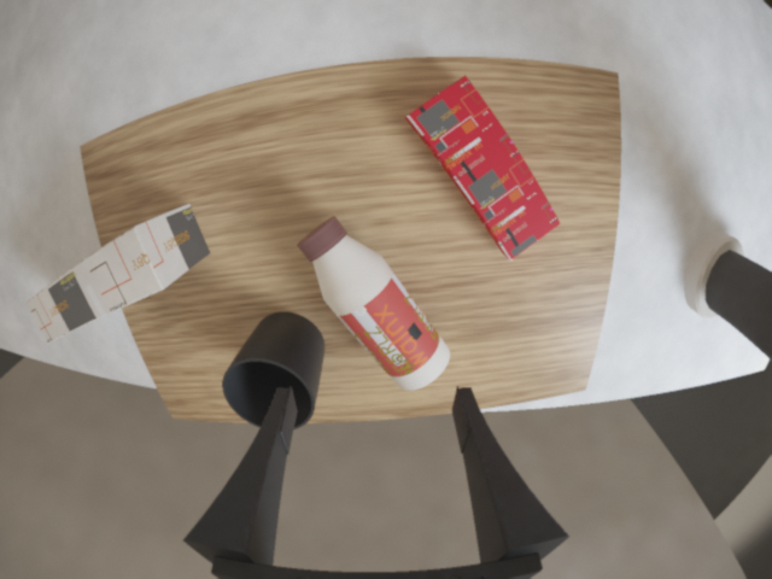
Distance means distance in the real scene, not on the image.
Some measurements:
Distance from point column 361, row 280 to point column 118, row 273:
15.3 centimetres
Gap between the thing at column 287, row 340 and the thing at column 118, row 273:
6.3 centimetres
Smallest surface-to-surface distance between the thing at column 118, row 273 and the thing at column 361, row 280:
7.6 centimetres
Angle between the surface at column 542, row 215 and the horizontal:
0 deg
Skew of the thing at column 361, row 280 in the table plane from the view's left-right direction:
55 deg
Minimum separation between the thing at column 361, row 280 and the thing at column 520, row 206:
6.6 centimetres
